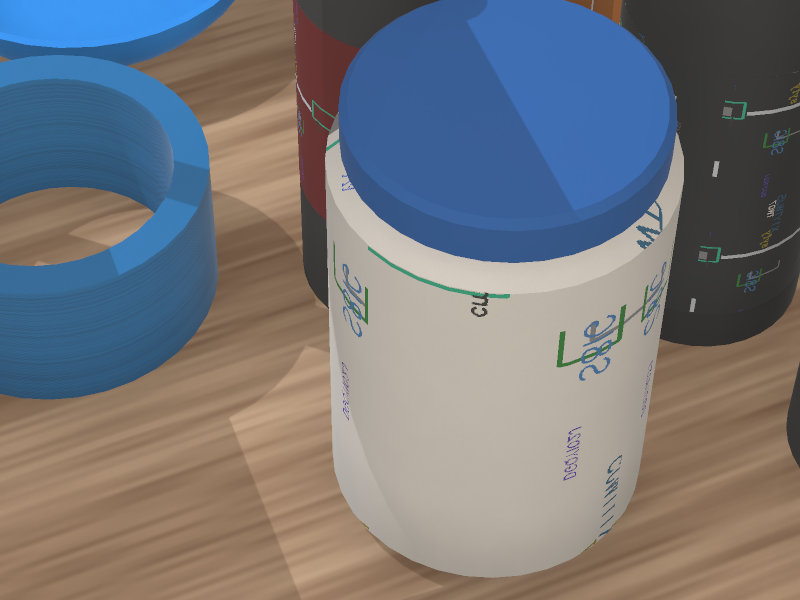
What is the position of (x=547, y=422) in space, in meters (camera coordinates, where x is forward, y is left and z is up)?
(0.554, -0.037, -0.031)

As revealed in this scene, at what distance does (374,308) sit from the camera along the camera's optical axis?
53.9 centimetres

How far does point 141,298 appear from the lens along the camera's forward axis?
0.633 m

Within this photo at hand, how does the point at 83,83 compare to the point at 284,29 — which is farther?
the point at 284,29

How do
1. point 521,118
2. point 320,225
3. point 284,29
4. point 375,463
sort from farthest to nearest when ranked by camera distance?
point 284,29, point 320,225, point 375,463, point 521,118

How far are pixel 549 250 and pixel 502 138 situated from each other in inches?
1.19

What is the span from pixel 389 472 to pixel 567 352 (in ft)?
0.242

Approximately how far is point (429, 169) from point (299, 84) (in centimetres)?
11.7

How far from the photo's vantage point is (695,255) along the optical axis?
0.636 m

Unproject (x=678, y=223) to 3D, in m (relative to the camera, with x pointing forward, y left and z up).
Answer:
(0.629, -0.079, 0.022)

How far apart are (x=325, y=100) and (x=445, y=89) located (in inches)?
3.28

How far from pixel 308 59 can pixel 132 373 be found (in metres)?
0.115

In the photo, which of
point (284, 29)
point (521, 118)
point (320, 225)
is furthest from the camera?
point (284, 29)

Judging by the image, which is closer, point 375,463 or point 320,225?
point 375,463

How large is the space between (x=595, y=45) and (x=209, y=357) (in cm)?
18.0

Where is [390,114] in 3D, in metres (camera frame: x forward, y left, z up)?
(0.524, 0.002, 0.044)

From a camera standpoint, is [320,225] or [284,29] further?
[284,29]

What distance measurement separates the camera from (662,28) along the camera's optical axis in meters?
0.582

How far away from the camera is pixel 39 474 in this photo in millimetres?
634

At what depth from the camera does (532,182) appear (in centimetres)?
51.0

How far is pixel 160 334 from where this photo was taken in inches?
25.60

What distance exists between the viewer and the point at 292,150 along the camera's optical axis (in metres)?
0.719

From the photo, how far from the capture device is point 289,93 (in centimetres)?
73.6
